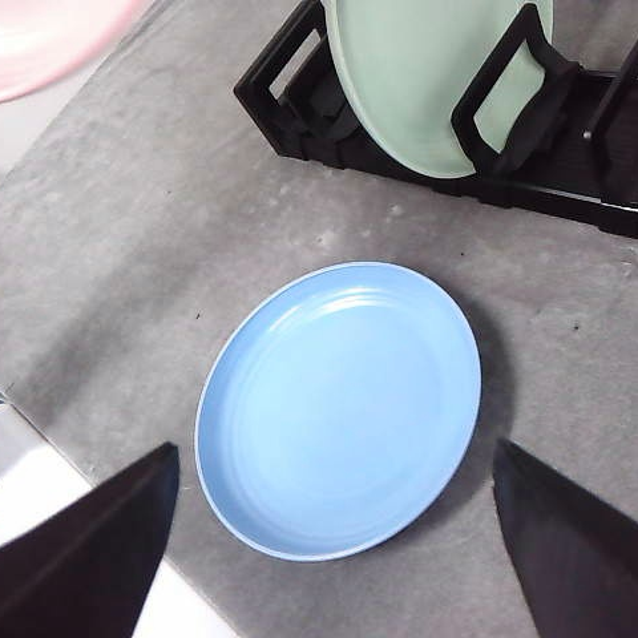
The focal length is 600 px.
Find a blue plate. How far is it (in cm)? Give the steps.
Position in the image: (339, 406)
Endpoints: (252, 548), (423, 275)
Size in the image = √((423 - 252)² + (548 - 275)²) = 322 px
Real size ≈ 19.5 cm
Depth = focal length · real size / size in the image = 600 · 19.5 / 322 = 36.3 cm
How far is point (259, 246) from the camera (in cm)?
51.8
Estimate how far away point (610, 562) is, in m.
0.078
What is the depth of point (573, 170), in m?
0.397
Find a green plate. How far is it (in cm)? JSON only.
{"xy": [429, 80], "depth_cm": 40.4}
